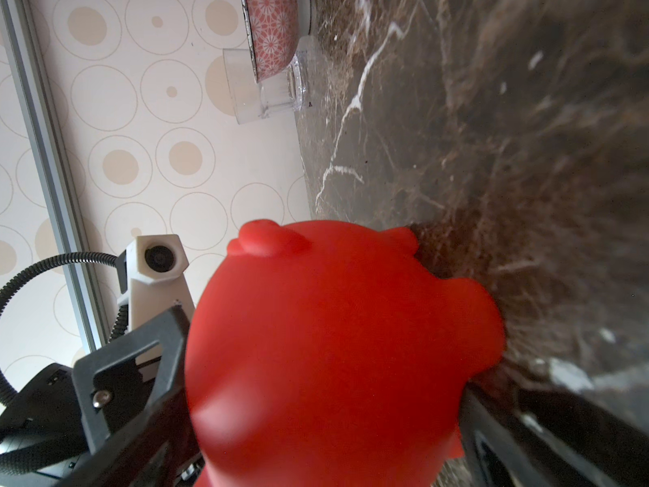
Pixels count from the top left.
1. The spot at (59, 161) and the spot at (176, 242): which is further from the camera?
The spot at (59, 161)
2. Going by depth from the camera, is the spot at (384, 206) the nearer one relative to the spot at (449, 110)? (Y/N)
N
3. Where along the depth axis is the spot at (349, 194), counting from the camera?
8.8 in
